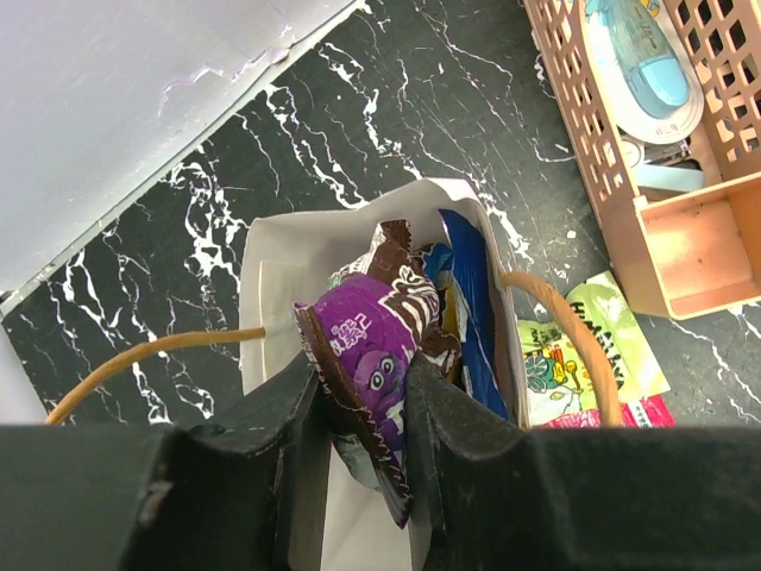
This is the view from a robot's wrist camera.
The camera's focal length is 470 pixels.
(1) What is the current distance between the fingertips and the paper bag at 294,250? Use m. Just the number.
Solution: 0.078
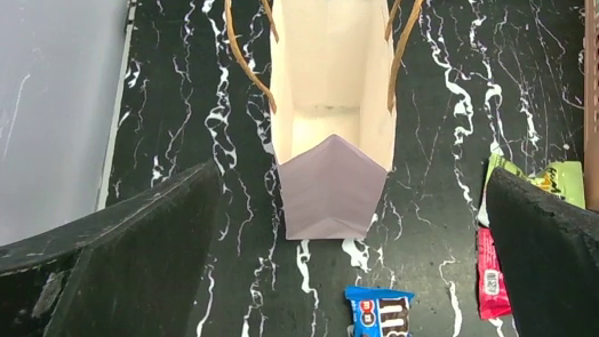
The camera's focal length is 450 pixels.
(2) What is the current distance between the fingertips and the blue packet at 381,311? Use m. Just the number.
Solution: 0.286
